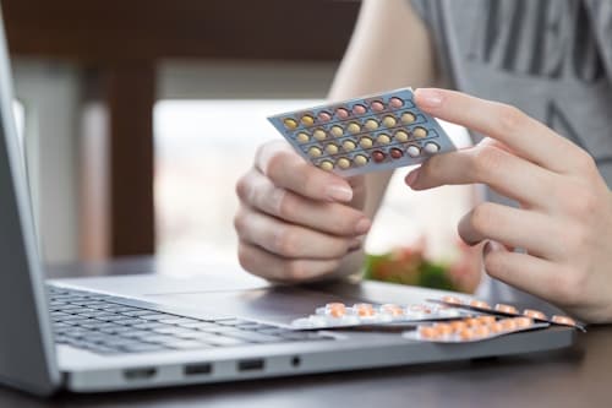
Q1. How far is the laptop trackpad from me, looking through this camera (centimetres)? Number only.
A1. 82.6

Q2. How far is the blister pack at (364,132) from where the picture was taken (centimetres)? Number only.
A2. 77.0

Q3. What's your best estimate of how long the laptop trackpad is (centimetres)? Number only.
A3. 10.3

